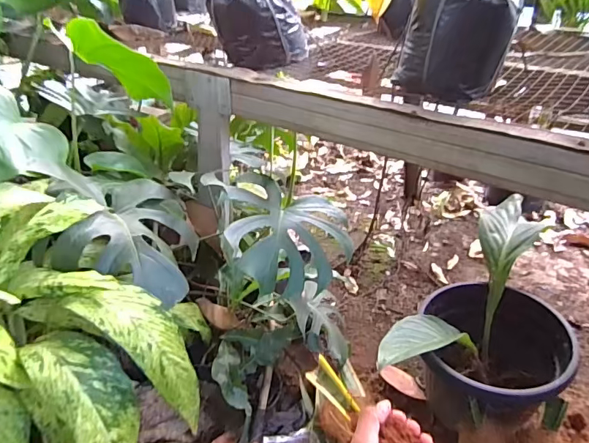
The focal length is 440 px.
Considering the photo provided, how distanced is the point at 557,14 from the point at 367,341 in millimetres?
1336

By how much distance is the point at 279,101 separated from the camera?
894 mm

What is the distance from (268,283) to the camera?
74.0 cm

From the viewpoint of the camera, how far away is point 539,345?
0.975 meters

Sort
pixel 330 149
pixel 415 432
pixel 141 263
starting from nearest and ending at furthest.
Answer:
pixel 415 432 → pixel 141 263 → pixel 330 149

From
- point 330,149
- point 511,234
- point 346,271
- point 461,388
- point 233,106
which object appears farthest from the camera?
point 330,149

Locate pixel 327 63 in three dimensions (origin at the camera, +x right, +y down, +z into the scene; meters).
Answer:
(0.080, -0.361, 1.058)

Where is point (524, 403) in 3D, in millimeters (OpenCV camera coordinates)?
(450, 357, 805)

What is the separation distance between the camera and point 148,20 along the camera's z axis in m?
1.412

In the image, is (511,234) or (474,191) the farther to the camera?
(474,191)

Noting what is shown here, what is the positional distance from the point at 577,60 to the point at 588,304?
2.555ft

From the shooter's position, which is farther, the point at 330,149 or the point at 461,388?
the point at 330,149

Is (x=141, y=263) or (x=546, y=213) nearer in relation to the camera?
(x=141, y=263)

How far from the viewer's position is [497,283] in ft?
3.324

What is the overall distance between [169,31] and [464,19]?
1016 mm

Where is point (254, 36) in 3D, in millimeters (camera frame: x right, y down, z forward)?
(-79, -379, 971)

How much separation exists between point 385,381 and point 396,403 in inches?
2.30

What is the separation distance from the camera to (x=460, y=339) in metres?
0.863

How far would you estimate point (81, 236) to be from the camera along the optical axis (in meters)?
0.721

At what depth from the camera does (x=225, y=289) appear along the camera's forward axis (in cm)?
101.3

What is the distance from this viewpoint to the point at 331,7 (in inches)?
68.41

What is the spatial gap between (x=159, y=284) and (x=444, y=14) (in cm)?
63.7

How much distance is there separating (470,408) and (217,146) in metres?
0.772
